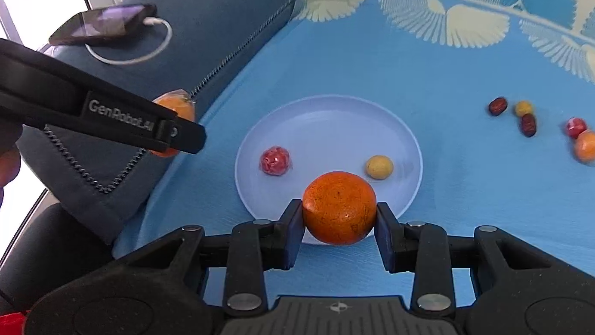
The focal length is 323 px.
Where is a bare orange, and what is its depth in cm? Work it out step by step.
Position in the image: (339, 212)
Edges: (303, 208), (376, 208)
Size in pixels = 376 - 303 = 73 px
True size ≈ 3.1 cm
Distance from the camera = focal length × true size / size in pixels = 323 × 3.1 / 73 = 13.7 cm
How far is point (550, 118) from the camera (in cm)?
39.8
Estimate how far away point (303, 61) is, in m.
0.506
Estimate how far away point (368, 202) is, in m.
0.134
